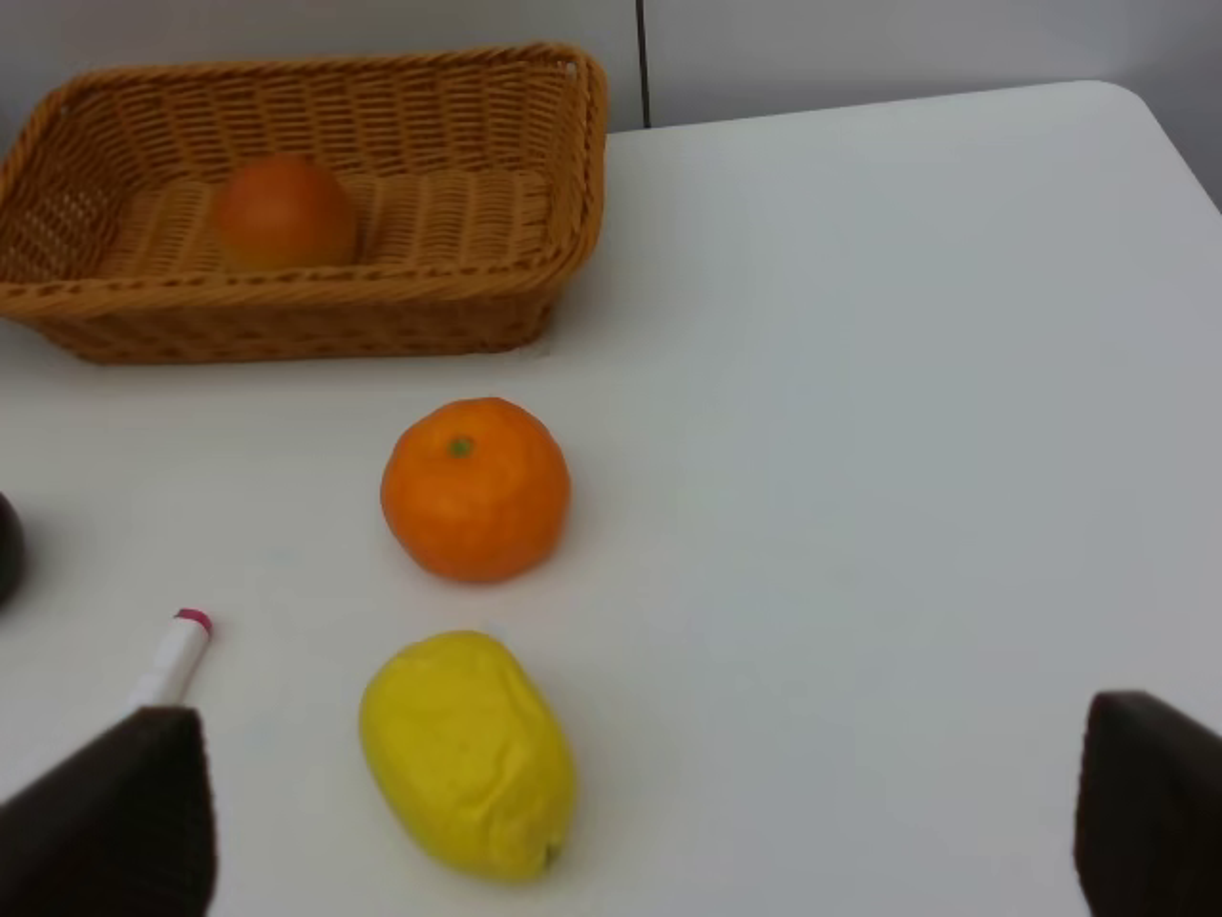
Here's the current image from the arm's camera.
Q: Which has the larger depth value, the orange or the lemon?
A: The orange
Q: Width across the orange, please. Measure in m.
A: 0.069m
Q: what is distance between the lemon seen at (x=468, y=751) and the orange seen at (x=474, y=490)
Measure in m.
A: 0.104m
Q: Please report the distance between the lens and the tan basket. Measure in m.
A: 0.569m
